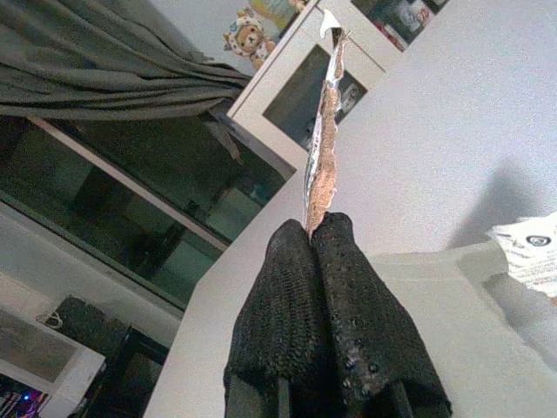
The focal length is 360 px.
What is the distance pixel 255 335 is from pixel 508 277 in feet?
0.488

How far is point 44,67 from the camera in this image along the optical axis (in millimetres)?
1140

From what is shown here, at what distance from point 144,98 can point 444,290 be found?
1.266 m

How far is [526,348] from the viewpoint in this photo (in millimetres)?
137

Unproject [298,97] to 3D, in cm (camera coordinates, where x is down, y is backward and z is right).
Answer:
(-31.0, -97.0, 4.9)

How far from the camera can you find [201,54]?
1.227 meters

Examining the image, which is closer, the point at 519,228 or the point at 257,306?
the point at 257,306

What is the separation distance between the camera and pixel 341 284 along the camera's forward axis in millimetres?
65

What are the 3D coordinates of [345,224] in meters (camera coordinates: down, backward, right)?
(0.004, -0.088, 0.016)

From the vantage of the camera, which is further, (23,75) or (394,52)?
(23,75)

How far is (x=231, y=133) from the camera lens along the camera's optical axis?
139.2 centimetres

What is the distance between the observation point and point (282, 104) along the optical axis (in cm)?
97.6

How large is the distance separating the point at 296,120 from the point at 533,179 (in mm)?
843

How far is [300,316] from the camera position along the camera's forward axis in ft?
0.200

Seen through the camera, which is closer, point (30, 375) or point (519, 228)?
point (519, 228)

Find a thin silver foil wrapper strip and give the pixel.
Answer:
(324,131)

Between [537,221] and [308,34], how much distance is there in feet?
2.845

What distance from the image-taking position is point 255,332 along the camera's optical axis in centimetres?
6.2
